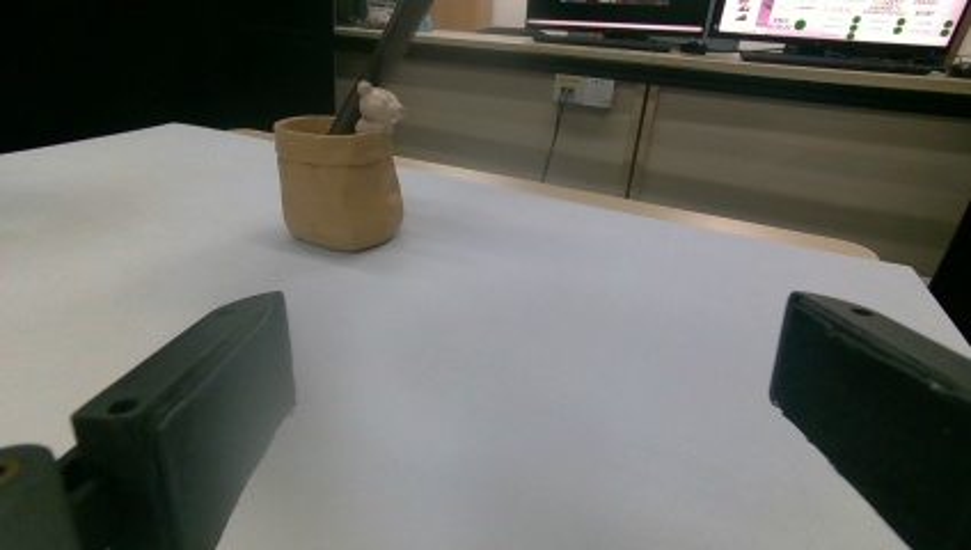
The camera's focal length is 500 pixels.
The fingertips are 9.5 cm off the tabletop.
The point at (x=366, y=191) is 4.2 cm above the tabletop.
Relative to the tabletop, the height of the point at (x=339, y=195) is 4.1 cm.
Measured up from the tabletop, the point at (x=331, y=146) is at 7.1 cm.
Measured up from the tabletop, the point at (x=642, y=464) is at 0.0 cm.
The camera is 15.4 cm above the tabletop.
